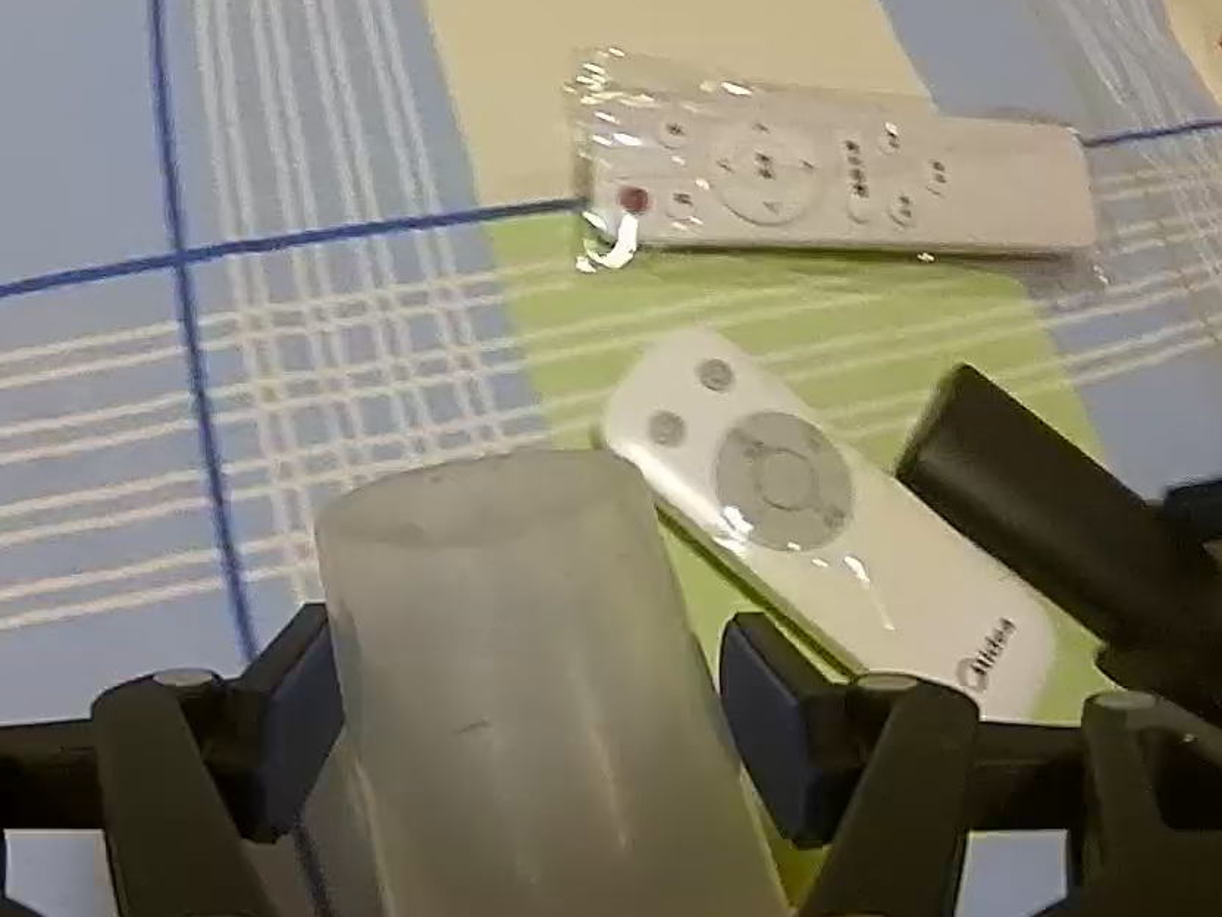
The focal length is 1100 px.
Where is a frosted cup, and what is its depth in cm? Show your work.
Location: (535, 725)
Edges: (353, 752), (707, 676)
Span in the image = √((707 - 353)² + (752 - 676)²) = 362 px
Actual span ≈ 4.5 cm
Distance = focal length × actual span / span in the image = 1100 × 4.5 / 362 = 13.7 cm
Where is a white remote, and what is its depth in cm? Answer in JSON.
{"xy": [804, 519], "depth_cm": 22.4}
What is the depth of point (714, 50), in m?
0.299
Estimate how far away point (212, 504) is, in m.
0.216
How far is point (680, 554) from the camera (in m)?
0.230
